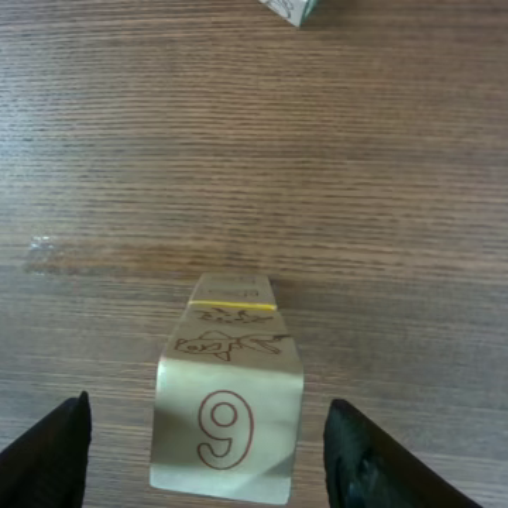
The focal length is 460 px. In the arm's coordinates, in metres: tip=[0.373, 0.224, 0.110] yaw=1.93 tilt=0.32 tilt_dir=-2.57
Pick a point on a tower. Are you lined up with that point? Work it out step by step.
Tower: at (229, 407)
Going straight down, the gripper lands at: (206, 420)
Gap right in the image ≈ 0.005 m
Gap up in the image ≈ 0.004 m
Image right, in the arm's axes = (cos(yaw), sin(yaw)) = (cos(1.93), sin(1.93)) = (-0.352, 0.936)
Image up, in the arm's axes = (-sin(yaw), cos(yaw)) = (-0.936, -0.352)
Move = gap right × image right + gap up × image up = 0.005 × (-0.352, 0.936) + 0.004 × (-0.936, -0.352) = (-0.006, 0.003) m
New position = tip + move = (0.373, 0.224) + (-0.006, 0.003) = (0.367, 0.227) m
Distance to move = √((-0.006)² + 0.003²) = 0.007 m
Lined up (within 0.02 m)? 0.007 < 0.02, so yes
